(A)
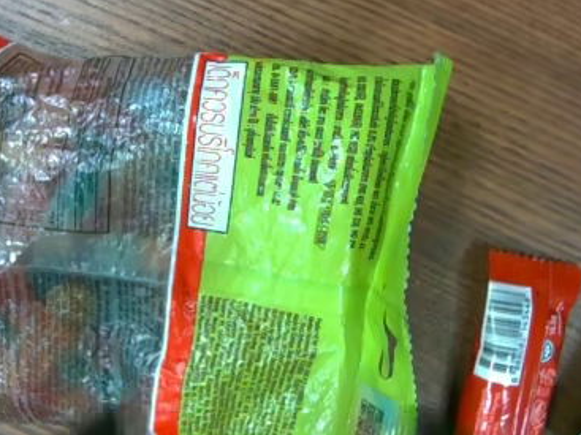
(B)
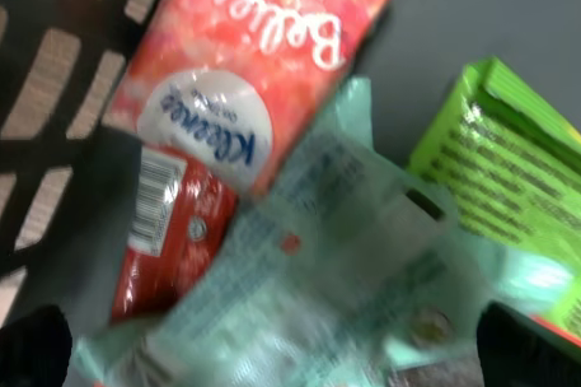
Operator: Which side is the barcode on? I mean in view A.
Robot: Right.
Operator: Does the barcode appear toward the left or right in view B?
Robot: Left.
